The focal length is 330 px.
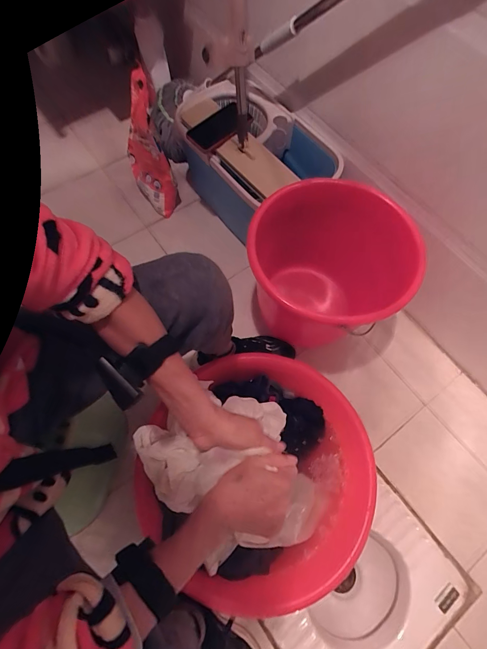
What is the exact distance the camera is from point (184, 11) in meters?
1.004

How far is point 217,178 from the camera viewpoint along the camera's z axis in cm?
97.7

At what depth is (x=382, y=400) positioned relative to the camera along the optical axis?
0.895m

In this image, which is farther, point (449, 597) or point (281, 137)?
point (281, 137)

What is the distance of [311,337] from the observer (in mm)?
868

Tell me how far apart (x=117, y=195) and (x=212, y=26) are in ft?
1.852

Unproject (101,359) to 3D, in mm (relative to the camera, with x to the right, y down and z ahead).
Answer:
(-176, 43, 411)

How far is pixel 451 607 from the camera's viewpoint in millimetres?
736

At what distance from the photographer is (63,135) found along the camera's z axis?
3.958ft

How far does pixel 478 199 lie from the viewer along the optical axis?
68.3 cm

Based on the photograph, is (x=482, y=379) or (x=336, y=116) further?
(x=482, y=379)

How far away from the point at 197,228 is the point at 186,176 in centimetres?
20.9

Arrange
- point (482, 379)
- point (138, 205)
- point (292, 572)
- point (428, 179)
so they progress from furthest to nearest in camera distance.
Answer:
point (138, 205)
point (482, 379)
point (428, 179)
point (292, 572)

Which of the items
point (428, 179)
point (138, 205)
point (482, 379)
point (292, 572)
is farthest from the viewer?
point (138, 205)

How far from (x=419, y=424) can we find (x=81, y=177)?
1.339 meters

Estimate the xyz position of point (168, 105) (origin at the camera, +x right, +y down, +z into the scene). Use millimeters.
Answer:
(-252, -737, 1115)

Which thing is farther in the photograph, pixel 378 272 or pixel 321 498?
pixel 378 272

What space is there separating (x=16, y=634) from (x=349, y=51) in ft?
3.461

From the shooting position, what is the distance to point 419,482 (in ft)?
2.707

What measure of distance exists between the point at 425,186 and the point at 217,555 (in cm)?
88.8

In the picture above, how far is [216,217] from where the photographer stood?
1100 mm

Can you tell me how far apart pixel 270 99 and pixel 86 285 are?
2.808ft

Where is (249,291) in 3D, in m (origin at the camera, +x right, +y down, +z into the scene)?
(0.019, -0.095, 0.958)
